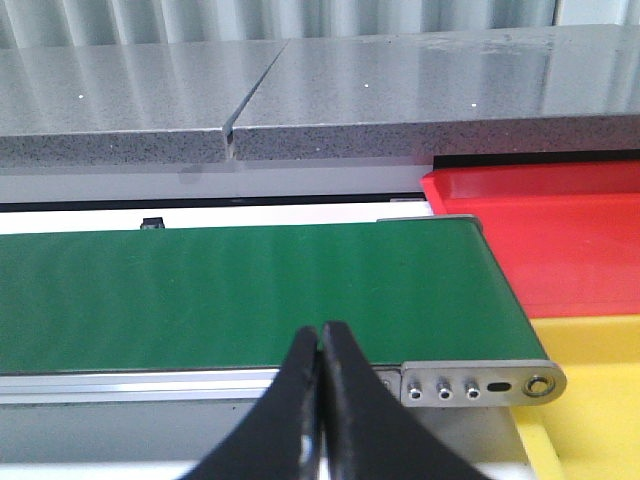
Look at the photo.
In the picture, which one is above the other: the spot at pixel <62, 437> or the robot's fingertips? the robot's fingertips
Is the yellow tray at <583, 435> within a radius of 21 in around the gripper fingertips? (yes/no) yes
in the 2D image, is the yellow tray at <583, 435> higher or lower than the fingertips lower
